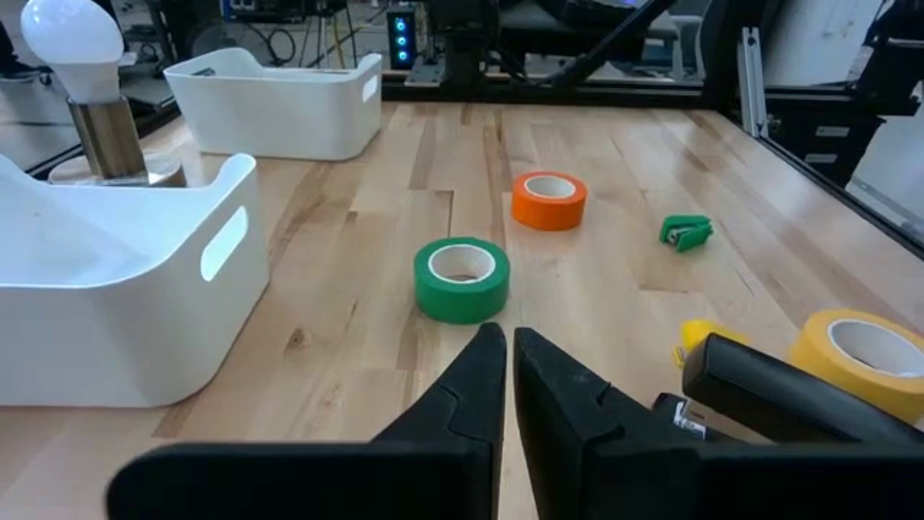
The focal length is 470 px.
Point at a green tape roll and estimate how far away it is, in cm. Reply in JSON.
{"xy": [459, 265], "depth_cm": 31.6}
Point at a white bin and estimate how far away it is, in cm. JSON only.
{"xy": [94, 315], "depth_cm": 18.6}
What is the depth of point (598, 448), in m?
0.057
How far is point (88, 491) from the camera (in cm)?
19.4
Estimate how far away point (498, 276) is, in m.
0.289
